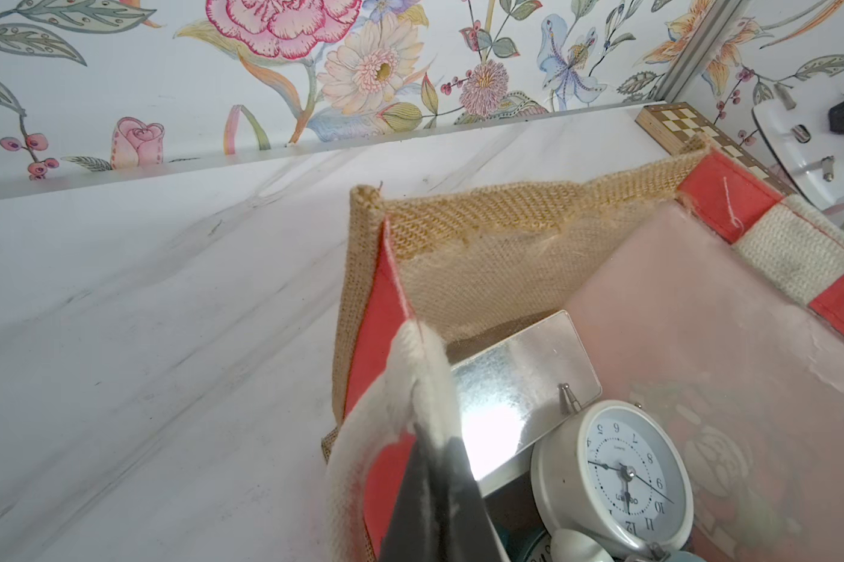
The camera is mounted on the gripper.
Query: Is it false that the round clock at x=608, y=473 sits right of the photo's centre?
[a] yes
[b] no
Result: [b] no
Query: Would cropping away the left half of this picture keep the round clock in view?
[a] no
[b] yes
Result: [b] yes
